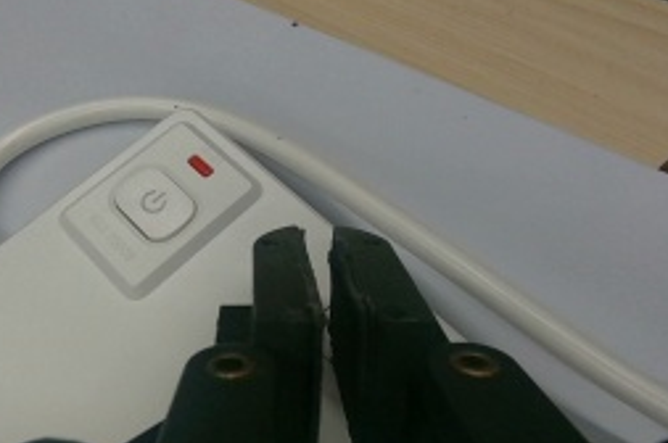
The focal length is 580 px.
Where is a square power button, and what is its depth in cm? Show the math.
Pixel: (157, 204)
Opposite edges: (133, 221), (175, 184)
Span in pixels = √((175 - 133)² + (221 - 184)²) = 56 px
Physical span ≈ 1.2 cm
Depth = focal length · physical span / span in pixels = 580 · 1.2 / 56 = 12.4 cm
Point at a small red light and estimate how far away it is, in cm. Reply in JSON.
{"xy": [199, 162], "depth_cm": 13.2}
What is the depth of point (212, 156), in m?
0.133
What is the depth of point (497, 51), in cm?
20.8
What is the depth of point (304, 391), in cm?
7.6
